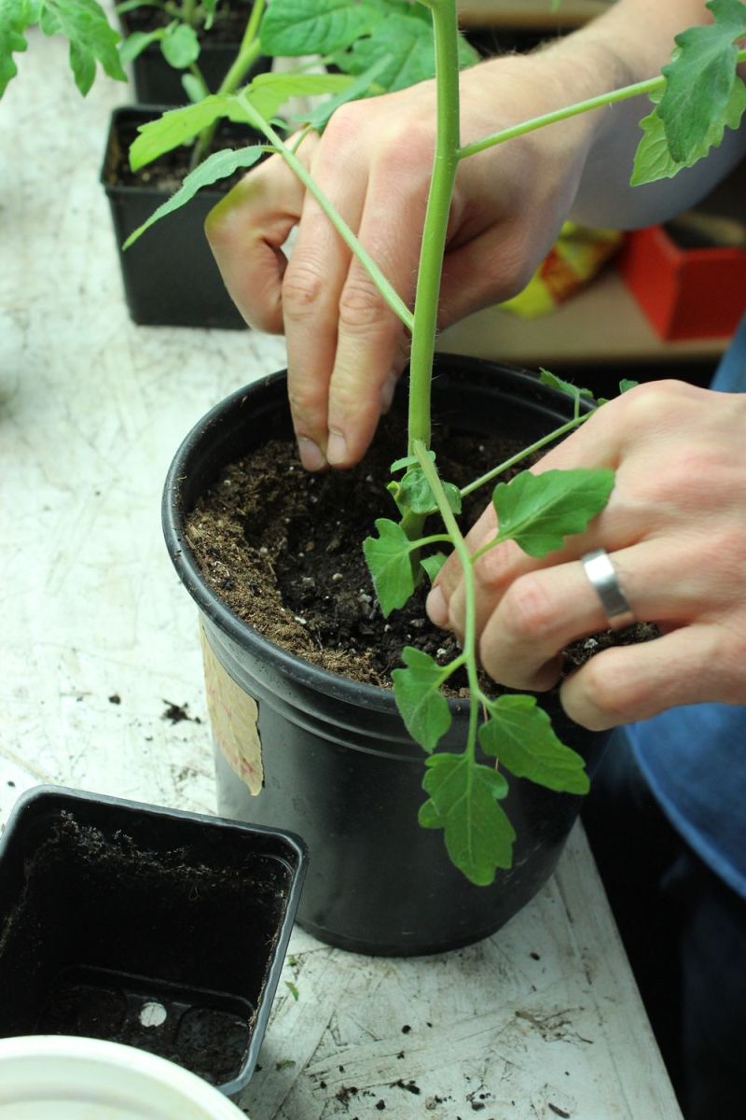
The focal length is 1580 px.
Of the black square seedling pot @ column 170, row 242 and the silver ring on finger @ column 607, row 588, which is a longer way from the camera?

The black square seedling pot

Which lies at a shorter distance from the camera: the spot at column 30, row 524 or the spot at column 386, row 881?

The spot at column 386, row 881

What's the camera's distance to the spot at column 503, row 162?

Approximately 46.0 cm

